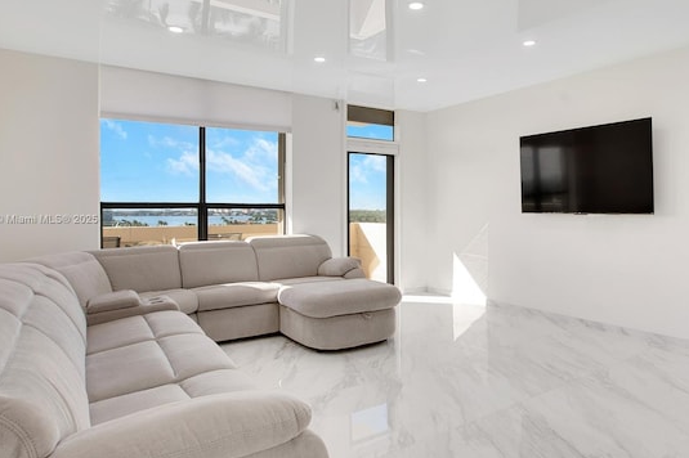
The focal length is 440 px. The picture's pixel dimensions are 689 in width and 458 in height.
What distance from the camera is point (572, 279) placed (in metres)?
4.58

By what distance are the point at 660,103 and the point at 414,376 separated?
3257 millimetres

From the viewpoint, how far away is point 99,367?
1.97m

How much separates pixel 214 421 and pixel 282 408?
0.62 feet

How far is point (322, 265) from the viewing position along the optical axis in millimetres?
4795

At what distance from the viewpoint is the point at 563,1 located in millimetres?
2882

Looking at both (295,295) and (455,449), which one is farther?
(295,295)

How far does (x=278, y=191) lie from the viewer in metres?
5.32

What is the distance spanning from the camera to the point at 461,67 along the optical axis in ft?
14.0

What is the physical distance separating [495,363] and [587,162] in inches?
91.6

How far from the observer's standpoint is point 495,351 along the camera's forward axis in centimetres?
352

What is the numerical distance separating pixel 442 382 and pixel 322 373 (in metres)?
0.81

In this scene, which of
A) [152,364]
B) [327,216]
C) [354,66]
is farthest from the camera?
[327,216]

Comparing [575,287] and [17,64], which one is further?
[575,287]

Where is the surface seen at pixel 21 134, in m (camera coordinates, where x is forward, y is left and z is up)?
(3.86, 2.82, 0.83)

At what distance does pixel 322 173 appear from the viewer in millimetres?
5440

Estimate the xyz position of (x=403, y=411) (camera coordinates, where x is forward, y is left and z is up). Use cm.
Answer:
(246, -32, -100)

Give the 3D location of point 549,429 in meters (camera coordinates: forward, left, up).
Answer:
(2.24, -1.02, -1.00)

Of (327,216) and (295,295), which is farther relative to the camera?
(327,216)

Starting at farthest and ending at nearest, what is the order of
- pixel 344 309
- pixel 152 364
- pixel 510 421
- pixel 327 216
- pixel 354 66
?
1. pixel 327 216
2. pixel 354 66
3. pixel 344 309
4. pixel 510 421
5. pixel 152 364

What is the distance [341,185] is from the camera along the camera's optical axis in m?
5.59

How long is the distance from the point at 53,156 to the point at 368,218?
3675 millimetres

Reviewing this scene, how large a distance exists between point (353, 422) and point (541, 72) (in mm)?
3854
